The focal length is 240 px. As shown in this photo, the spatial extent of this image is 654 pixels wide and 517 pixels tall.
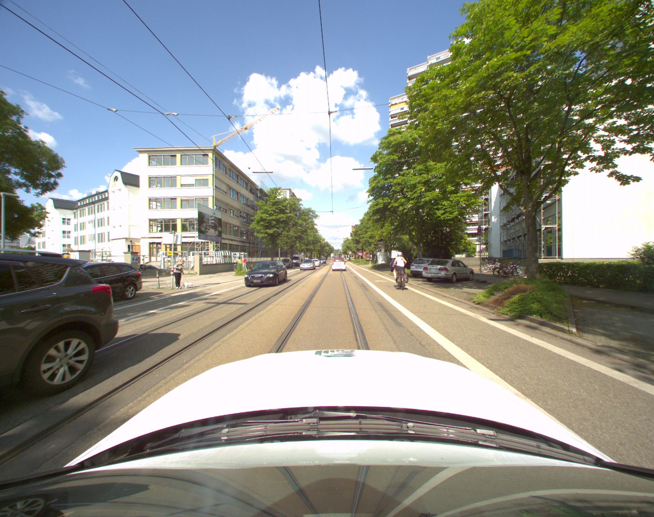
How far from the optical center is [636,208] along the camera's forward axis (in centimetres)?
1369

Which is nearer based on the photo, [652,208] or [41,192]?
[652,208]

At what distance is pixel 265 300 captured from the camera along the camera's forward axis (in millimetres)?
9145

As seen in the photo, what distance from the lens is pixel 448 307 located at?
754cm

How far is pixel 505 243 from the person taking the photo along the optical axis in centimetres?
3166

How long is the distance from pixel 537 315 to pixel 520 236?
21.7m

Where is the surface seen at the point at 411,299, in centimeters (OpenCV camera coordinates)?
(299, 155, 908)

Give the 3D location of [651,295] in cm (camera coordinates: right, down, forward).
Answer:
(1160, 138, 887)

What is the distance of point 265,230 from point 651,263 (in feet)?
112

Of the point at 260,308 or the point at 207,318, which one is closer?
the point at 207,318

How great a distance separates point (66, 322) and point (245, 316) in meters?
3.86

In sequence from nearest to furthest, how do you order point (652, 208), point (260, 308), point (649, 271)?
point (260, 308)
point (649, 271)
point (652, 208)

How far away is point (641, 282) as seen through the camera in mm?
9385

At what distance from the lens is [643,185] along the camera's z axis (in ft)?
44.5

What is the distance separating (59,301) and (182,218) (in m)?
47.4

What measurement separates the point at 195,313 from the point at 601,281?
53.6 feet

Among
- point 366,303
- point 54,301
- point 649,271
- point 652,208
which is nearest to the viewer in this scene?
point 54,301

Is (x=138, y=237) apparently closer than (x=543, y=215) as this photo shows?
No

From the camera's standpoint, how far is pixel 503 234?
31.8 meters

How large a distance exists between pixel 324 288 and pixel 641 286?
1264cm

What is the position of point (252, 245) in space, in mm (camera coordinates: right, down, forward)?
(-20532, -3028, 63355)

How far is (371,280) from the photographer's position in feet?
54.3

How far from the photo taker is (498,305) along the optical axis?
22.8 ft
